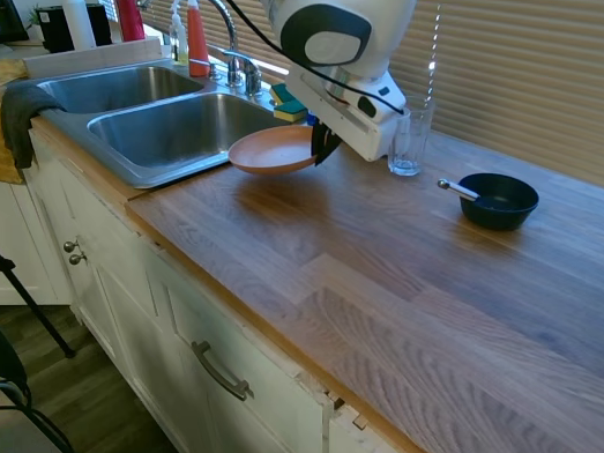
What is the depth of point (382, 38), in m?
0.56
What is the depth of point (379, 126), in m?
0.63
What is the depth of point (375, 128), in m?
0.64
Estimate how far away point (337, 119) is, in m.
0.69
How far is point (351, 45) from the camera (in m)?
0.54
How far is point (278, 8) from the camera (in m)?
0.52
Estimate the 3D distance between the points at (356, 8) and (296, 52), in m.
0.08
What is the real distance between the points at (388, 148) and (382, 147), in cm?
2.3
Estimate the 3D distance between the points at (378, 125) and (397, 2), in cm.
15.8
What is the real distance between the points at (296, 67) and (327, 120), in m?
0.09
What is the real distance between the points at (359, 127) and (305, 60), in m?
0.16
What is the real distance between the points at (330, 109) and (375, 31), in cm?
16.1
